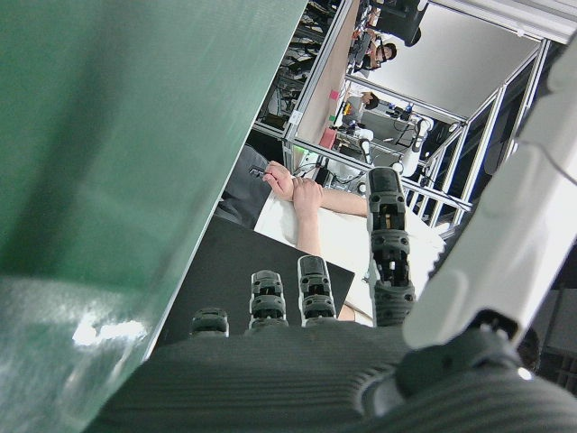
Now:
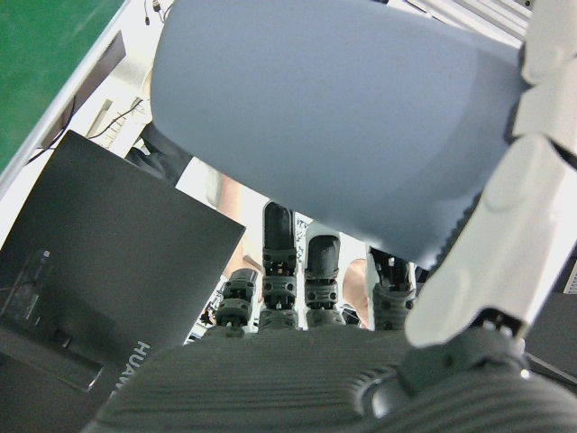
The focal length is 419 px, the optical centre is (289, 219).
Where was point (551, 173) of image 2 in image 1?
moved
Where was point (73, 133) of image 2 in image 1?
hidden
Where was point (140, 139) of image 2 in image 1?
hidden
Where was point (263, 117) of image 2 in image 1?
out of view
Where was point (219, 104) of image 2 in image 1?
hidden
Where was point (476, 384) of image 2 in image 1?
on the gripper
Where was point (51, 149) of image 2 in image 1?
hidden
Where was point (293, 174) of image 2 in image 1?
out of view
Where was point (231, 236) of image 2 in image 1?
[340, 284]
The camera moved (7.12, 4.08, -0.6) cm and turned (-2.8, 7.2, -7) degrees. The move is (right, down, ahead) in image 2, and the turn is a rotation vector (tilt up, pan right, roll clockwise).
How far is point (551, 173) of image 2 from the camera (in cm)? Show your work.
Same point in image 1: it moved, so can't triangulate
Depth ~ 7.0 cm
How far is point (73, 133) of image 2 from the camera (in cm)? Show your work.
Same point in image 1: hidden, so can't triangulate
Depth ~ 63.0 cm
